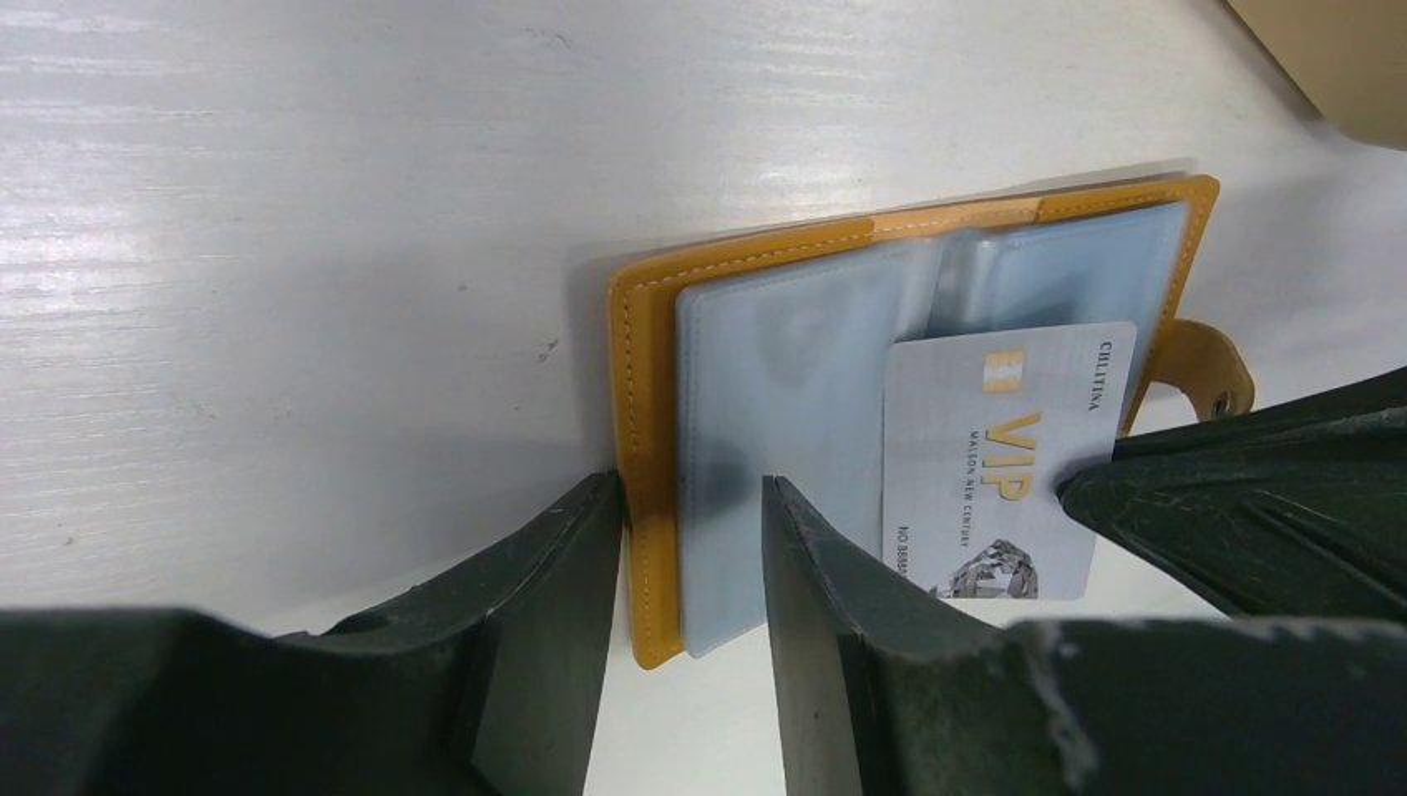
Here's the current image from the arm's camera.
- Would pulling the tan-orange wallet to the left bring it closer to the centre of the photo?
- Yes
- Where, left or right, would the tan-orange wallet be in a left-right mirrored copy of the picture?
- Left
